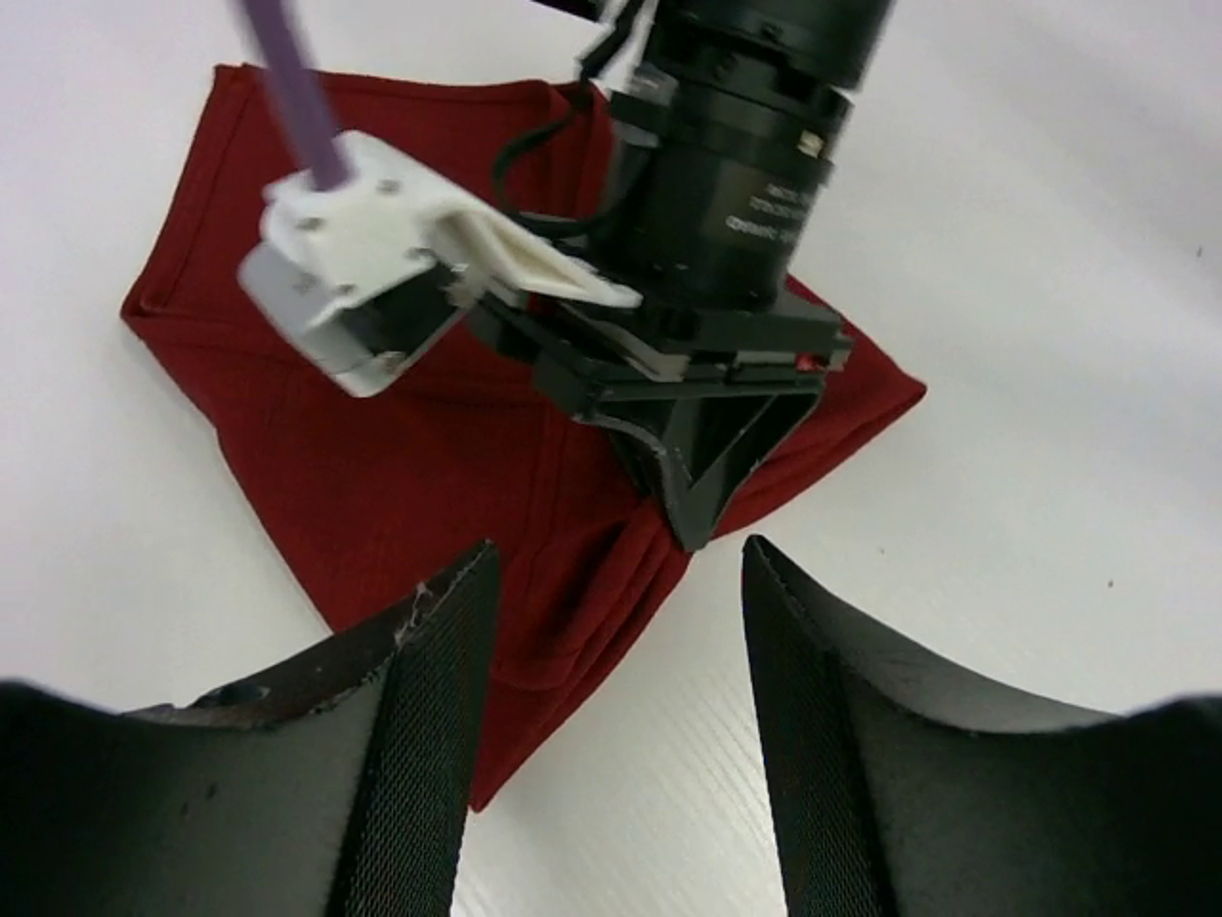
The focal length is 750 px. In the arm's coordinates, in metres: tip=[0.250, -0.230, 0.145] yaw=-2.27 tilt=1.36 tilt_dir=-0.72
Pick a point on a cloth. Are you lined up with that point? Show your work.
Cloth: pixel (367, 488)
Going straight down, the gripper lands at: (584, 683)
Error right in the picture ≈ -0.085 m
Error up in the picture ≈ 0.071 m
Picture right, in the arm's axes = (cos(yaw), sin(yaw)) = (cos(-2.27), sin(-2.27)) = (-0.644, -0.765)
Picture up, in the arm's axes = (-sin(yaw), cos(yaw)) = (0.765, -0.644)
Move = error right × picture right + error up × picture up = -0.085 × (-0.644, -0.765) + 0.071 × (0.765, -0.644) = (0.109, 0.019) m
Goal = tip + move = (0.250, -0.230) + (0.109, 0.019) = (0.359, -0.211) m
Distance to move = √(0.109² + 0.019²) = 0.111 m
Lined up (within 0.02 m)? 0.111 ≥ 0.02, so no
